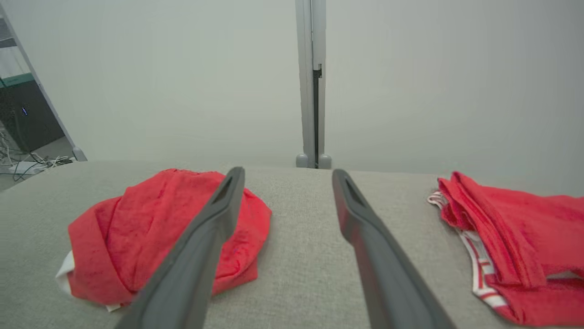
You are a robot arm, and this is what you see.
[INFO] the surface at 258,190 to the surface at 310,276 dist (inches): 6.5
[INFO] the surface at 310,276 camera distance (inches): 8.5
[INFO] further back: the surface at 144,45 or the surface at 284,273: surface at 144,45
